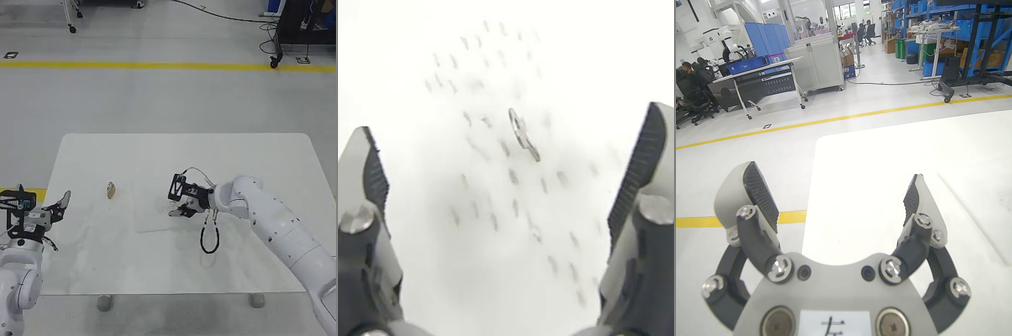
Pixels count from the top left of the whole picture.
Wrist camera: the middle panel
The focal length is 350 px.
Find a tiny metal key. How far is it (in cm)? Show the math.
Location: (525, 134)
Edges: (510, 108), (534, 160)
Size in the image = sqrt((534 - 510)**2 + (160 - 108)**2) = 57 px
Physical size ~ 2.9 cm
Depth = focal length * physical size / size in the image = 350 * 2.9 / 57 = 17.8 cm
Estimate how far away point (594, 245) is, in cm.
17.0
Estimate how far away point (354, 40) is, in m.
0.184
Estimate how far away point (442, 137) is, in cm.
17.6
